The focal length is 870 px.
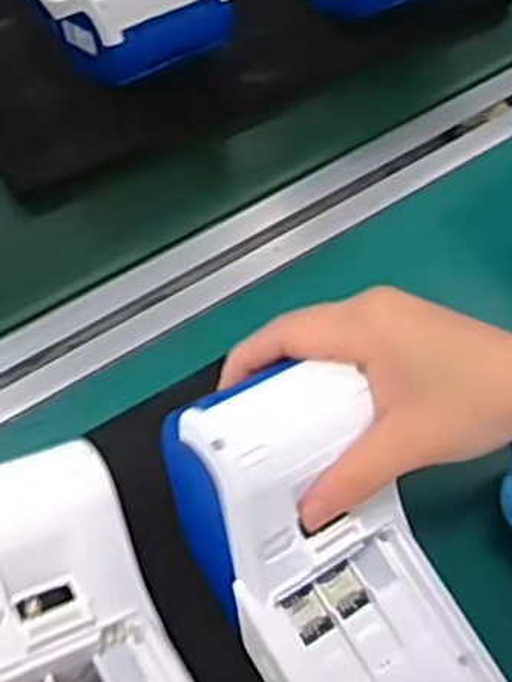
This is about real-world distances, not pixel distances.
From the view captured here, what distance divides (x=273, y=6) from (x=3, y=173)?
0.21 m

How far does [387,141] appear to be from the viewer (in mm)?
538

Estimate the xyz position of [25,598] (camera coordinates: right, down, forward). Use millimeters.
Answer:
(-84, 94, 310)

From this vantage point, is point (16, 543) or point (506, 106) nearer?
point (16, 543)

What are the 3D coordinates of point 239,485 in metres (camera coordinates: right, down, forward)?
(-0.006, 0.049, 0.296)

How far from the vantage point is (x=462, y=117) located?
1.769 feet

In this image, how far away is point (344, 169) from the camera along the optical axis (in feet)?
1.74

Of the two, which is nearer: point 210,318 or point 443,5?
point 210,318

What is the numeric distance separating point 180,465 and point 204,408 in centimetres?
2.8

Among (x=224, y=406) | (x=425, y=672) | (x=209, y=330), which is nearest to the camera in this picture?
(x=224, y=406)

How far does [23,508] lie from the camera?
1.025ft

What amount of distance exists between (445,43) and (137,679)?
443mm

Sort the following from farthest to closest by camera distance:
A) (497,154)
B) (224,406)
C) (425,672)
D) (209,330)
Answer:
(497,154), (209,330), (425,672), (224,406)

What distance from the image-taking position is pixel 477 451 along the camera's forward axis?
32.8 centimetres

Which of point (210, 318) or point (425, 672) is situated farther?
point (210, 318)

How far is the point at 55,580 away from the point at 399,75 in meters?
0.39

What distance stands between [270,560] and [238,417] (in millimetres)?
54

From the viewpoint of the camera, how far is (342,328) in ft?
1.08

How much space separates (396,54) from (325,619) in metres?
0.38

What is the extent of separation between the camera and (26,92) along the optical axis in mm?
500

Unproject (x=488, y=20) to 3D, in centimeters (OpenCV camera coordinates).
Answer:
(15.0, -20.8, 58.4)

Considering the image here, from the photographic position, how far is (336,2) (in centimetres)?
53.9

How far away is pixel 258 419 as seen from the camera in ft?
0.99
